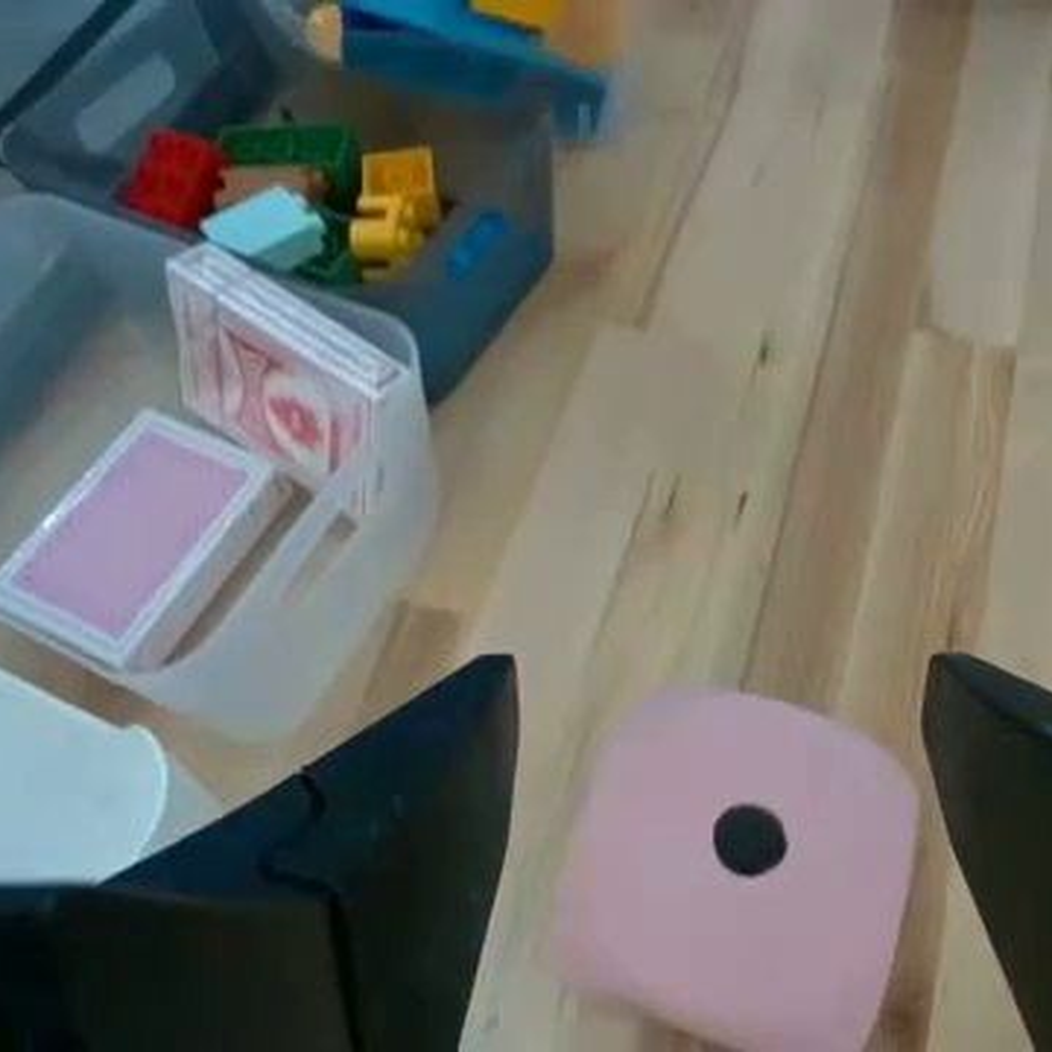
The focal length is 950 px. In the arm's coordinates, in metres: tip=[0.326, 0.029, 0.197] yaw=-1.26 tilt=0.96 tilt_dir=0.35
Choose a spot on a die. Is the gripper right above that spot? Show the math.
Die: pixel (729, 875)
Spot straight below the gripper: (732, 935)
Error right in the image ≈ 0.000 m
Error up in the image ≈ 0.013 m
Image right, in the arm's axes = (cos(yaw), sin(yaw)) = (cos(-1.26), sin(-1.26)) = (0.306, -0.952)
Image up, in the arm's axes = (-sin(yaw), cos(yaw)) = (0.952, 0.306)
Move = error right × image right + error up × image up = 0.000 × (0.306, -0.952) + 0.013 × (0.952, 0.306) = (0.012, 0.004) m
Goal = tip + move = (0.326, 0.029) + (0.012, 0.004) = (0.338, 0.033) m
Length of the move = √(0.012² + 0.004²) = 0.013 m
Lined up (within 0.02 m)? 0.013 < 0.02, so yes
